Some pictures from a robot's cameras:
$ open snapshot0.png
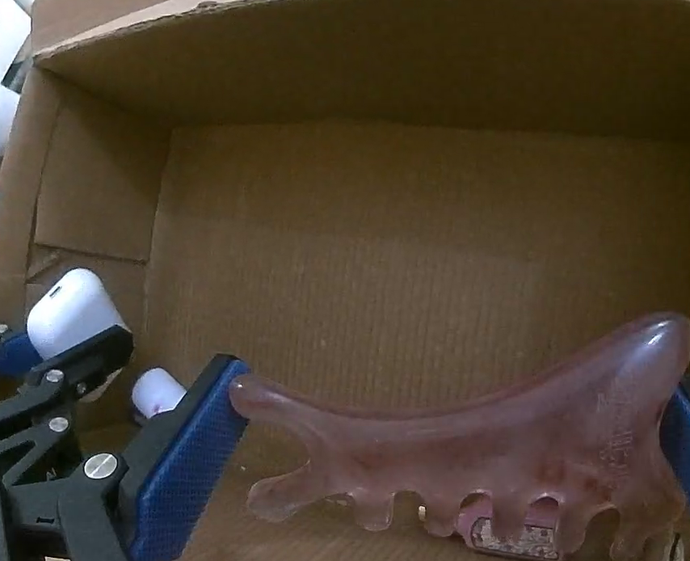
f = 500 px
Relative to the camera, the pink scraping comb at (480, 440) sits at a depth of 10.3 cm.
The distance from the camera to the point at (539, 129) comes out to 18.0 cm.
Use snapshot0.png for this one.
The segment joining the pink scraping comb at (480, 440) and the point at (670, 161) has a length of 13.5 cm.
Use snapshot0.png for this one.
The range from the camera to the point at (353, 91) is 18.2 cm.
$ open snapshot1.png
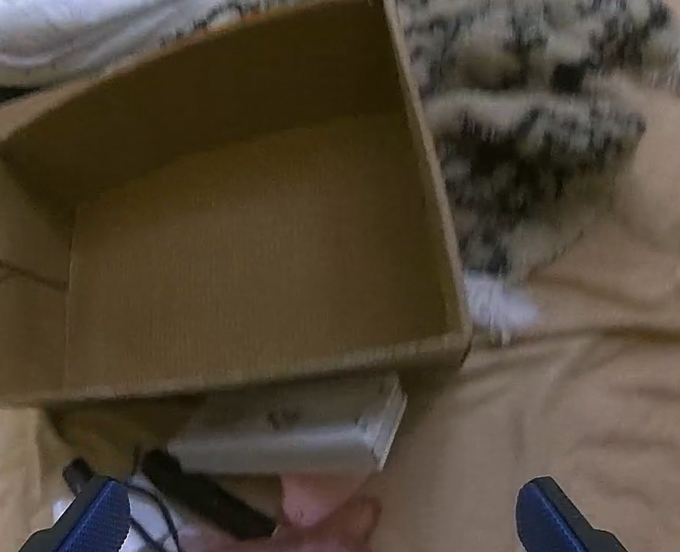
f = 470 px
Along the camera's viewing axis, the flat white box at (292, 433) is 19.8 cm out.
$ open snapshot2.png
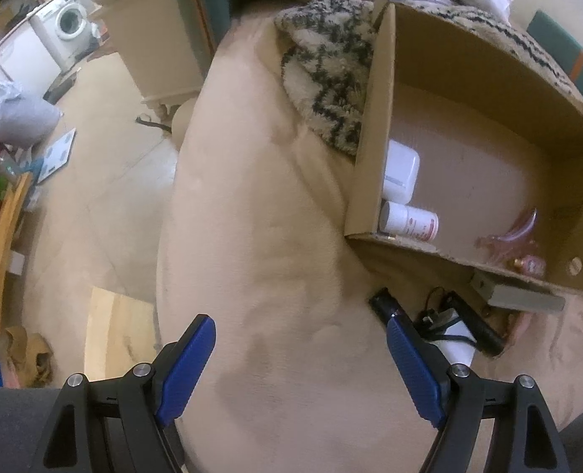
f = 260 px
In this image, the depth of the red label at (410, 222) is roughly 19.4 cm.
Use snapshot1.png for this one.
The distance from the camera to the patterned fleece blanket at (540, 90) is 26.6 cm.
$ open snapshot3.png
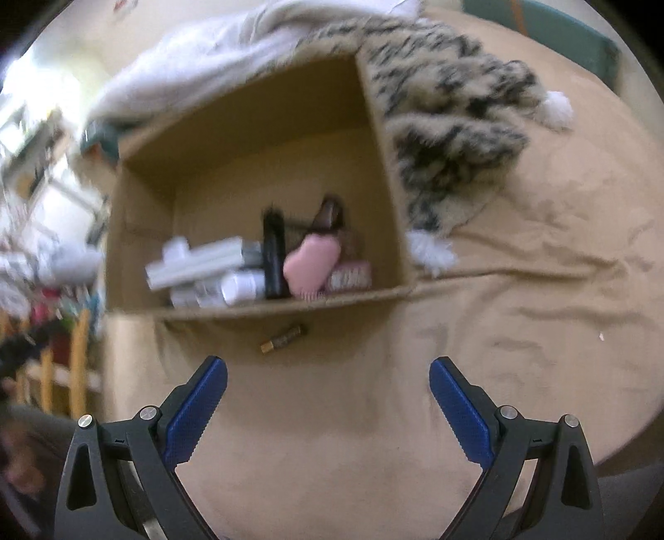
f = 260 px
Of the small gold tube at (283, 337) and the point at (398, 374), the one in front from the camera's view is the point at (398, 374).
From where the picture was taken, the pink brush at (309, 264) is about 20.3 cm away.
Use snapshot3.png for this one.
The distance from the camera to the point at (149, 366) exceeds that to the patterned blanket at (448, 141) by 8.6 cm.
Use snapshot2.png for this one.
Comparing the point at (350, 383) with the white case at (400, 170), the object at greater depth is the white case at (400, 170).
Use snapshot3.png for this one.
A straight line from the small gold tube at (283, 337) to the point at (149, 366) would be 19.8 cm long.
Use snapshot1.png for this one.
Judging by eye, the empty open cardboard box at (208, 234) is 30.8 cm from the camera.
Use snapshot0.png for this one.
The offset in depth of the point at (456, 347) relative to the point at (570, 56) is 8.0 cm.
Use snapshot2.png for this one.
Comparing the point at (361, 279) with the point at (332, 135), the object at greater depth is the point at (332, 135).
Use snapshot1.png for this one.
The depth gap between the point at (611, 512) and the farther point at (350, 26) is 6.0 cm.
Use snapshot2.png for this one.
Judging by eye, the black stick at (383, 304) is 19.0 cm from the camera.
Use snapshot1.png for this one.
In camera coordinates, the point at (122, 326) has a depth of 30.3 cm.
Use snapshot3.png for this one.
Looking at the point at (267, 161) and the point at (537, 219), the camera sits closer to the point at (537, 219).
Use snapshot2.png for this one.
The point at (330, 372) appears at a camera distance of 17.8 cm.
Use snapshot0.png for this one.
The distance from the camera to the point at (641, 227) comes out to 16.4 cm.
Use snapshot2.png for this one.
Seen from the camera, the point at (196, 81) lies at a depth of 67.3 cm.
